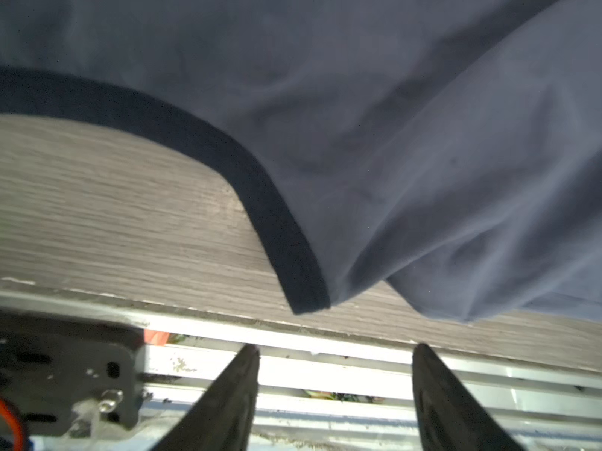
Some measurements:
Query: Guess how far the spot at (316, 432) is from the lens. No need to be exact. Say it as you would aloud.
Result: Eighteen centimetres.
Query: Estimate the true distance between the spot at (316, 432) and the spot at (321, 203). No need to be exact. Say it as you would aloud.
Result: Sixteen centimetres.
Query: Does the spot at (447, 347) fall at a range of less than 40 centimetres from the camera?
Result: Yep.
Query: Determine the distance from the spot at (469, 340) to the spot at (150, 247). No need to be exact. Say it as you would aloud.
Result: Twenty centimetres.
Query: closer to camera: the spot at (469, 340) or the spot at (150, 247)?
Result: The spot at (150, 247).
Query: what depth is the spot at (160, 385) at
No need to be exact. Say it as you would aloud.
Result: Seventeen centimetres.
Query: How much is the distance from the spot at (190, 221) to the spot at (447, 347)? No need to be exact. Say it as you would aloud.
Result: Eighteen centimetres.
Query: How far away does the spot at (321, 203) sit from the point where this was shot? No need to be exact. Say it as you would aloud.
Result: Twelve centimetres.
